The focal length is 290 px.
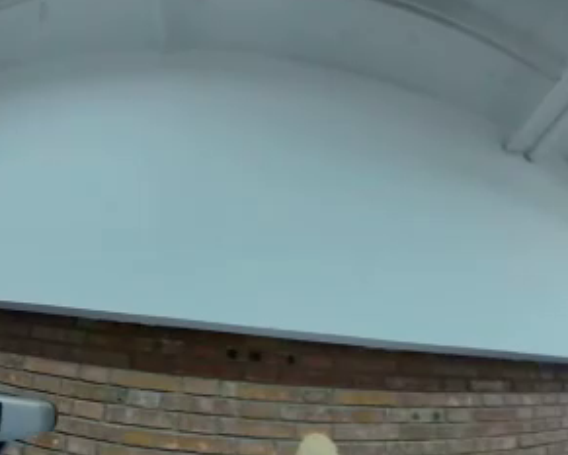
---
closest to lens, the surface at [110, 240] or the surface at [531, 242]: The surface at [110, 240].
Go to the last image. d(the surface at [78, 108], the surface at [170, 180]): 77.4 centimetres.
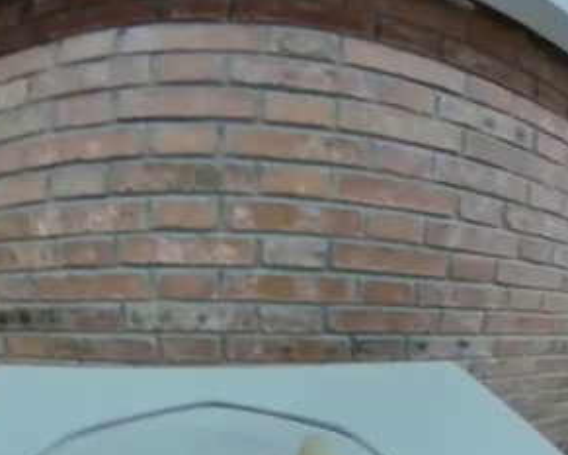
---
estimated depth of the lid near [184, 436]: 25.6 centimetres.
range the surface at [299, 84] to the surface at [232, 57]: 11.5 centimetres.
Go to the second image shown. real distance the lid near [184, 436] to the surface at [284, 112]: 48.3 centimetres.
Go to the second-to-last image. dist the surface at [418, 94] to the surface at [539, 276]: 130.9 centimetres.
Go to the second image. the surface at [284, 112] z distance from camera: 50.0 centimetres.
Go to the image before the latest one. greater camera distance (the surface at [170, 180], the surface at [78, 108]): The surface at [78, 108].
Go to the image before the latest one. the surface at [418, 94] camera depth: 180.5 centimetres.
